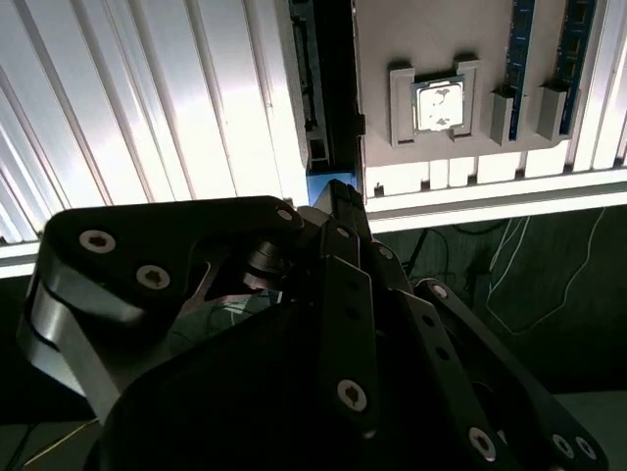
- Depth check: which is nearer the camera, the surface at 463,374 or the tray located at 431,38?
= surface at 463,374
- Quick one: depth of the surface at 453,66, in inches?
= 11
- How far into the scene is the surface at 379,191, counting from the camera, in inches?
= 13
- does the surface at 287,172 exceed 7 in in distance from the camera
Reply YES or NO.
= YES
